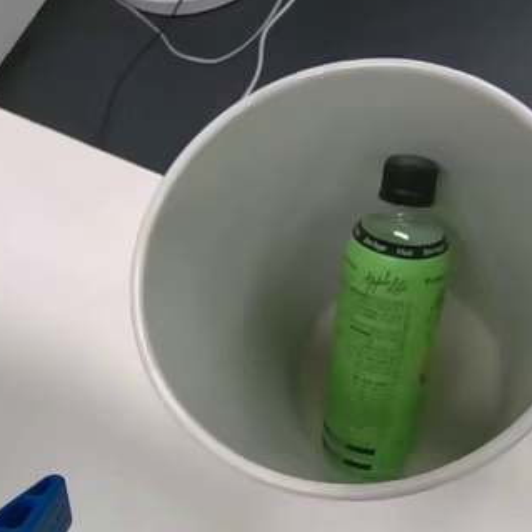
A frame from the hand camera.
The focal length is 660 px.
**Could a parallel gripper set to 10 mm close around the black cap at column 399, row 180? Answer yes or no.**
No

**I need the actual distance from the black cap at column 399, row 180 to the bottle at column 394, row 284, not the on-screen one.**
56 mm

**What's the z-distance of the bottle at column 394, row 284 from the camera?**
361 mm

